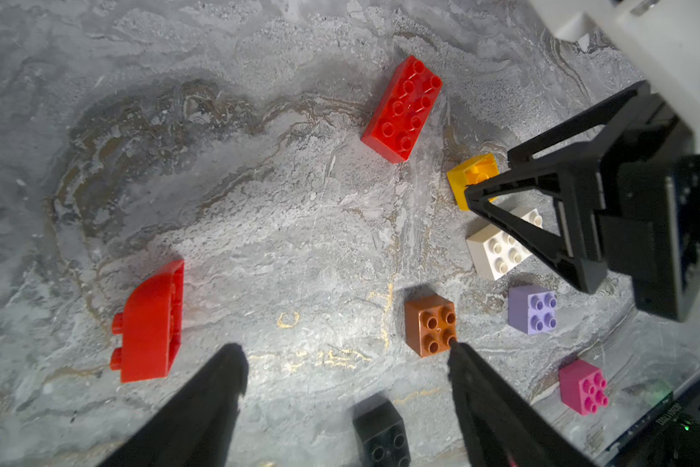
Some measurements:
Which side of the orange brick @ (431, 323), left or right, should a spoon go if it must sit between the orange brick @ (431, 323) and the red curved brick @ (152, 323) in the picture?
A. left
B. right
A.
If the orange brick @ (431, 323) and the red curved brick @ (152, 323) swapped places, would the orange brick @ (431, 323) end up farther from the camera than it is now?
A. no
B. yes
A.
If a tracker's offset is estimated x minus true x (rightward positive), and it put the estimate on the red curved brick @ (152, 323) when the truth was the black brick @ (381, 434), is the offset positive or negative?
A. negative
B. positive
A.
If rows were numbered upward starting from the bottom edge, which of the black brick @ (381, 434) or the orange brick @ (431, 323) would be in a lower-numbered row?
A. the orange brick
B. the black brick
B.
